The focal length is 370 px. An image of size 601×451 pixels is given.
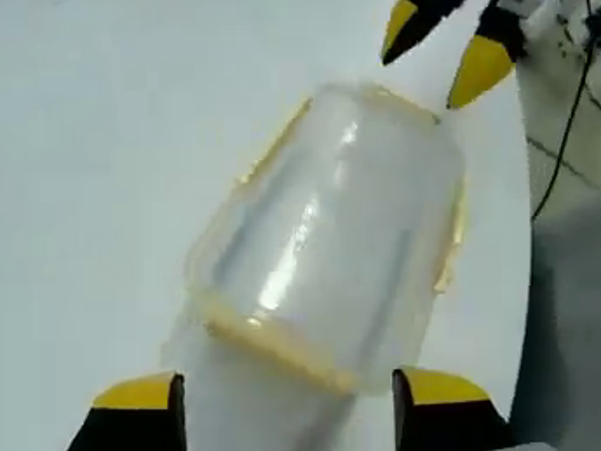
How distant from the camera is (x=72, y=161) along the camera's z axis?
0.764 ft

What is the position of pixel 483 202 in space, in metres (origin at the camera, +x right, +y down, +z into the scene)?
(0.168, -0.019, 0.309)

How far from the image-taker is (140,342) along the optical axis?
0.619 feet

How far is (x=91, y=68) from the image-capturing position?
0.284 m

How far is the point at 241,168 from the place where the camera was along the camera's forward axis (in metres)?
0.265

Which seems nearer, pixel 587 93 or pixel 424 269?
pixel 424 269

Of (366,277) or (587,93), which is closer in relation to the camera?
(366,277)

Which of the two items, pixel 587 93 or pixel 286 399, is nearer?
pixel 286 399

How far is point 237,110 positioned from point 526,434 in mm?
359

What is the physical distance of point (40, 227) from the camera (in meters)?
0.203

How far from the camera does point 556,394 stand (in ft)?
0.719

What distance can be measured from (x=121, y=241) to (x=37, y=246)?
60mm

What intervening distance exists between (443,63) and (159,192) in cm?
38.6

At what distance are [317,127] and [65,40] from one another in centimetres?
28.7

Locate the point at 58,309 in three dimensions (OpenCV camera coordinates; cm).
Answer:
(-14.4, 5.2, 18.3)

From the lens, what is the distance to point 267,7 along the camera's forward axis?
15.54 inches

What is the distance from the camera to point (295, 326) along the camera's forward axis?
8.52 inches
